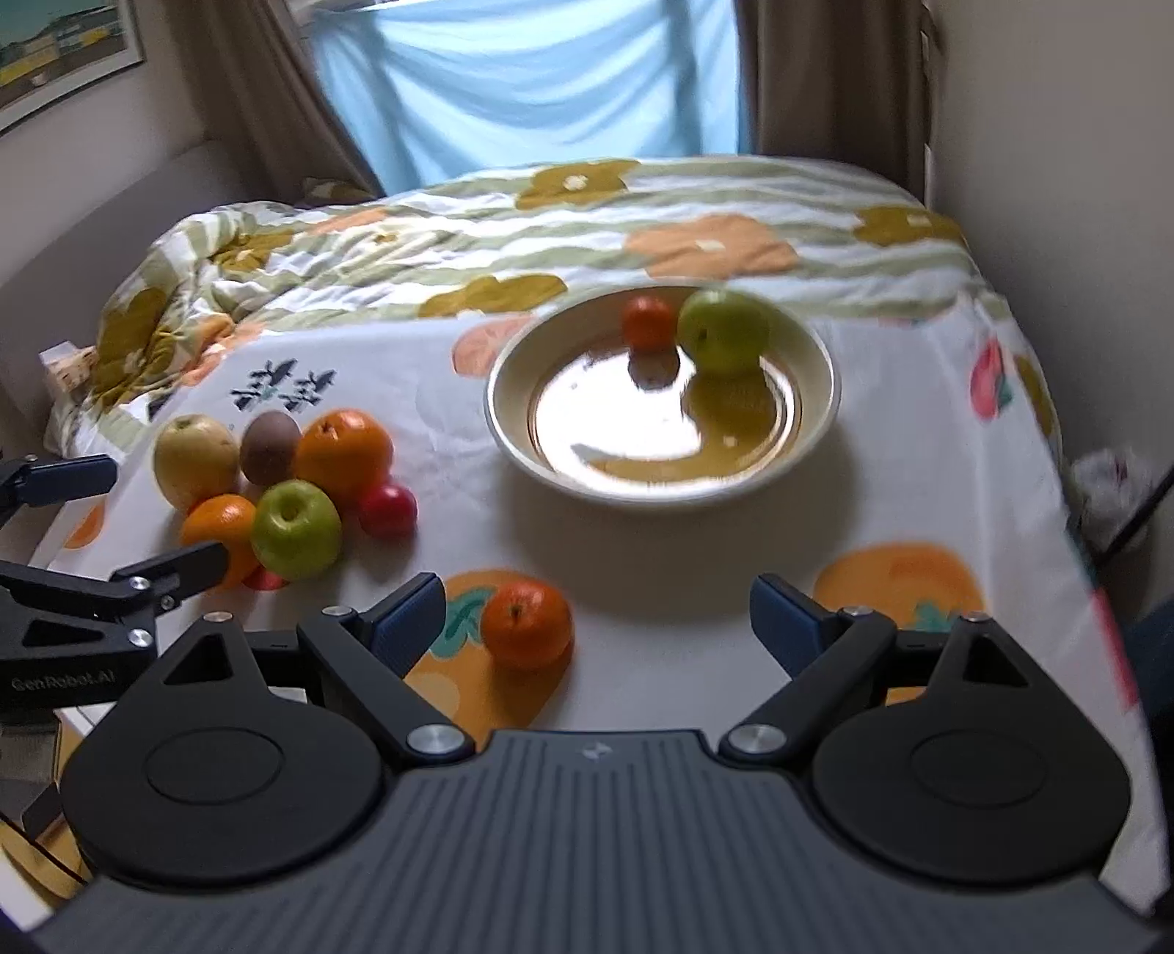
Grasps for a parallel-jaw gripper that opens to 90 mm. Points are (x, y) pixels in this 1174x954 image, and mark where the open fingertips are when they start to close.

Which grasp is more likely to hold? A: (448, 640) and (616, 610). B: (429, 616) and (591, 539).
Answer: A

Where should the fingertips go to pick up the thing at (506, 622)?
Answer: [[470, 669], [593, 603]]

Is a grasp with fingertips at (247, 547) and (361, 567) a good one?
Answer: No

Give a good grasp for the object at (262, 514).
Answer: [[249, 566], [363, 521]]

